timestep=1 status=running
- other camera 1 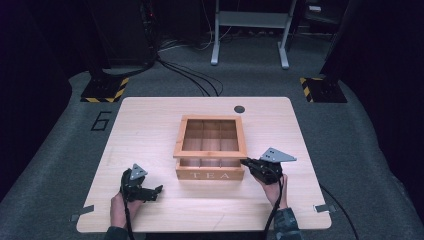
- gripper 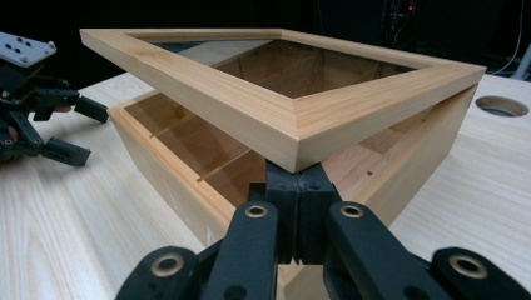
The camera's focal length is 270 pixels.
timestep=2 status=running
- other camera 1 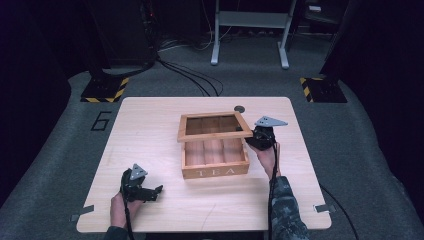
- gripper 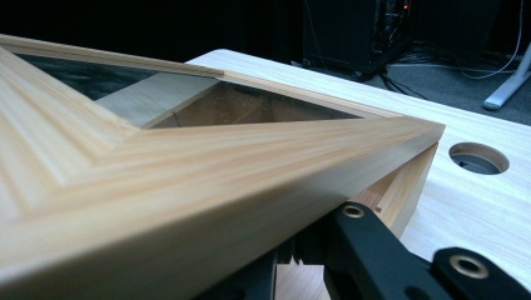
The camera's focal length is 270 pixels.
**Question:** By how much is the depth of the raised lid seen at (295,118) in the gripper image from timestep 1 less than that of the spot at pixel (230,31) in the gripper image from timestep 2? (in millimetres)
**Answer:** 1331

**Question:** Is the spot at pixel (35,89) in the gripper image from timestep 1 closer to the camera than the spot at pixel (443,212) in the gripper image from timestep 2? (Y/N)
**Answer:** N

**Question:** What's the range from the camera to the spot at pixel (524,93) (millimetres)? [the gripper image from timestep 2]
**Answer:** 1486

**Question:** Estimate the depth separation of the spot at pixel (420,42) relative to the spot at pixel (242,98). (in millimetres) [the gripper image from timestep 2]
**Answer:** 1848

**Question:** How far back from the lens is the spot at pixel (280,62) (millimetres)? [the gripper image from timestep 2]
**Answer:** 1660

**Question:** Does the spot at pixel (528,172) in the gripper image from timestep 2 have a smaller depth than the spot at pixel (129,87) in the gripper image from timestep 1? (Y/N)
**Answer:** Y

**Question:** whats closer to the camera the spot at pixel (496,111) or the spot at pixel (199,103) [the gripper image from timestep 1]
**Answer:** spot at pixel (199,103)

